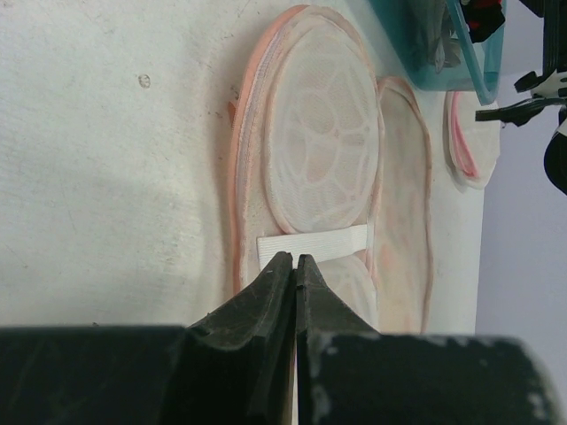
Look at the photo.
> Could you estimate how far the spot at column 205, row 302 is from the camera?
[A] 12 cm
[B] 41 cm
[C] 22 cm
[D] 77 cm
C
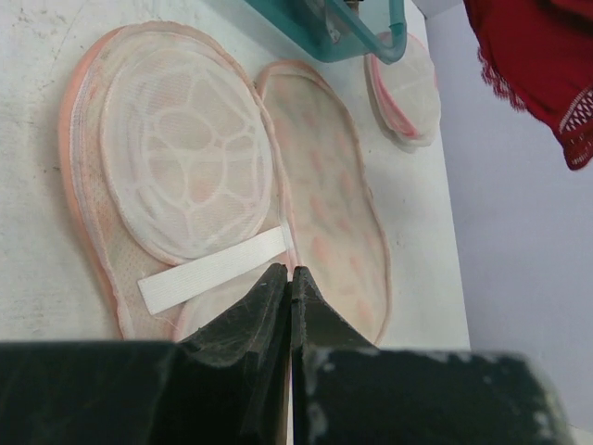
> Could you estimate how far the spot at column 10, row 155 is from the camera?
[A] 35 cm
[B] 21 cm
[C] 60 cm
B
